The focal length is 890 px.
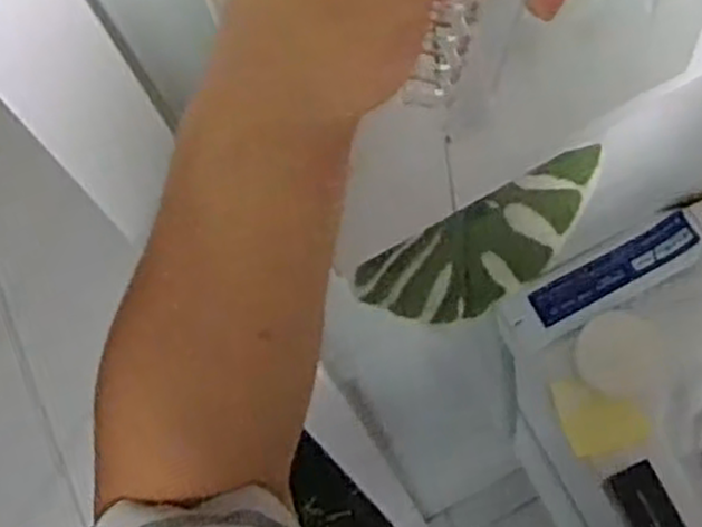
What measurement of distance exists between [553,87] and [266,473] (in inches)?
7.10

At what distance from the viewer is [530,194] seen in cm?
52.7

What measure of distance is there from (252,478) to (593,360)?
42.7cm

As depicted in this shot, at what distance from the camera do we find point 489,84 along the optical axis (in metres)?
0.33

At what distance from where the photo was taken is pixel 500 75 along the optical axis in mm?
327

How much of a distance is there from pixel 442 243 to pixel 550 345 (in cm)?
21.7

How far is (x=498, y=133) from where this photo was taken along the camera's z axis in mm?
352

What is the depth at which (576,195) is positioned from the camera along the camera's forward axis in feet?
1.76

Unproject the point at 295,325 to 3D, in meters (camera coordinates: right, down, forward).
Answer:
(-0.018, 0.021, 0.303)

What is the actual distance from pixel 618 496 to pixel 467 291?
7.75 inches

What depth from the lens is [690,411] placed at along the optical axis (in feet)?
2.37

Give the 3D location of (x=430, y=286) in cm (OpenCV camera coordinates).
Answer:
(5.2, 1.5, 57.5)

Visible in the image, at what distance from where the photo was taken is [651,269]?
0.71 meters

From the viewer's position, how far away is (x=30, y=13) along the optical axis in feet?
0.91

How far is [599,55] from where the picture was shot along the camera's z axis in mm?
324

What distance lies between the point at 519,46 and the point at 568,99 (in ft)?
0.11

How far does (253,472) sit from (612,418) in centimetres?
42.3

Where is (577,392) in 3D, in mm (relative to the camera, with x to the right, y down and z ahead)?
(179, 102, 688)
